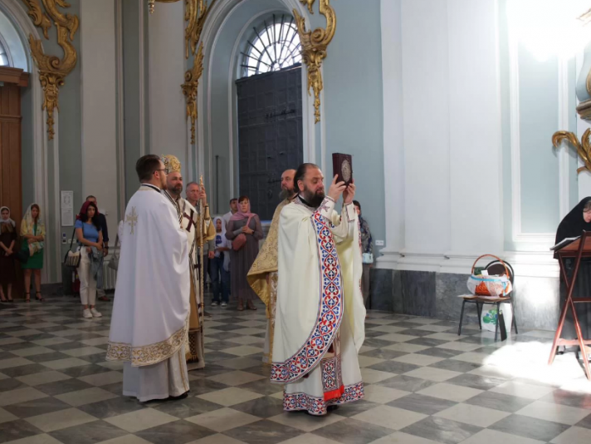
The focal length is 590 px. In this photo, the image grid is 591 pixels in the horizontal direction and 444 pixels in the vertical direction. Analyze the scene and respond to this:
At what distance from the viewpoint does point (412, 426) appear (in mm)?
3633

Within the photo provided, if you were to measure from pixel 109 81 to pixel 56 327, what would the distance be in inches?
233

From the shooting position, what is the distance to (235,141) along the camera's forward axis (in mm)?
12484

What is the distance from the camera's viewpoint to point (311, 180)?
13.0 feet

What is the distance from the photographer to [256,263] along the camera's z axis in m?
5.44

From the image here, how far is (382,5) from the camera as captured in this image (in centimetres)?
853

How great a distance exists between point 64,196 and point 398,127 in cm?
651

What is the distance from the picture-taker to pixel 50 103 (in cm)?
1103

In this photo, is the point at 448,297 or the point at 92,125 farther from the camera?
the point at 92,125

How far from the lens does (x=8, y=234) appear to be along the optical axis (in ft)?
33.3

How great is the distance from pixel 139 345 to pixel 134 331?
0.11m

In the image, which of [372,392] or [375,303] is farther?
[375,303]

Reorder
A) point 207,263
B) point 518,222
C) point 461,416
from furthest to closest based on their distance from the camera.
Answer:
1. point 207,263
2. point 518,222
3. point 461,416

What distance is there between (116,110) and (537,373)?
9603 millimetres

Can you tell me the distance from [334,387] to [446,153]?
4661 mm

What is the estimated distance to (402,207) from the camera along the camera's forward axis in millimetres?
8383

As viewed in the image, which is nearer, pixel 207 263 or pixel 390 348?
pixel 390 348

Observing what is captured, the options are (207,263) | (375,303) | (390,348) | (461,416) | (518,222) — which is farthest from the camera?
(207,263)

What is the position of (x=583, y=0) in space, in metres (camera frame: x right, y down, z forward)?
(3.20, -2.46, 6.50)

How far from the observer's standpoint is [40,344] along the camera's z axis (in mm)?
6375

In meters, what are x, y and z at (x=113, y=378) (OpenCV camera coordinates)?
(-1.55, 1.33, 4.98)

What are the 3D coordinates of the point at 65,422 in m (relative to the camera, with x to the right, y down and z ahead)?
(-1.51, 1.31, 3.84)

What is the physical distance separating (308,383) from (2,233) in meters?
8.19
